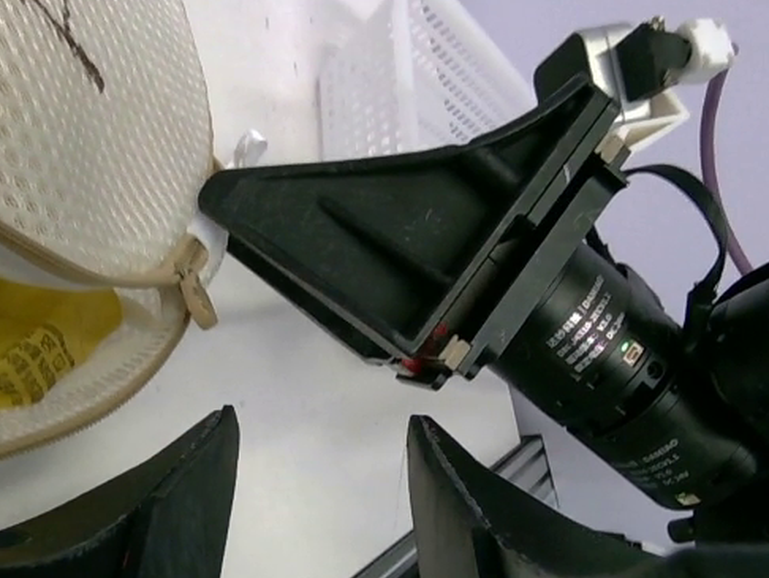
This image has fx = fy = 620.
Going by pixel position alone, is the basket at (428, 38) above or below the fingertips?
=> The basket at (428, 38) appears above the fingertips in the 2D image.
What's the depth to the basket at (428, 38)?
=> Around 0.490 m.
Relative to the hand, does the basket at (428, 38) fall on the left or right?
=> Going by the photo, right.
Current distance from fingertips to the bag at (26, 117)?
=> approx 0.091 m
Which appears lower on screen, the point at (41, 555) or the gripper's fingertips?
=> The point at (41, 555) is lower in the photo.
